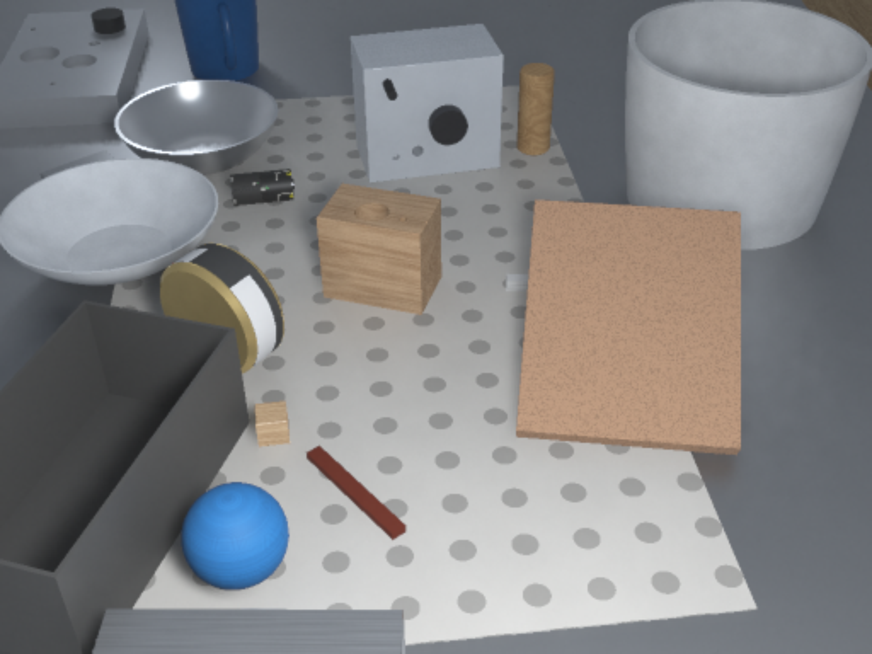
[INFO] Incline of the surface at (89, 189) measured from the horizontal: 45 degrees
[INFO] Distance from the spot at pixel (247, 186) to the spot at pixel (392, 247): 19 cm
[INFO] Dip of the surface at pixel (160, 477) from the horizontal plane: 90 degrees
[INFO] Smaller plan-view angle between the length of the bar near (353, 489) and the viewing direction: 40 degrees
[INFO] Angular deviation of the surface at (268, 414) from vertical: 88 degrees
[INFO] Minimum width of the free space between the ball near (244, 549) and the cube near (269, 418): 7 cm
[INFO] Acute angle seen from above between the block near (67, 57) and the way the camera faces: 5 degrees
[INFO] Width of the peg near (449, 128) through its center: 3 cm
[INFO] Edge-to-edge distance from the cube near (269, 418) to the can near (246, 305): 3 cm
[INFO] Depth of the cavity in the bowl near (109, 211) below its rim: 4 cm
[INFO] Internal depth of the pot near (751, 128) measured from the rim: 13 cm
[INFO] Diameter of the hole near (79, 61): 3 cm
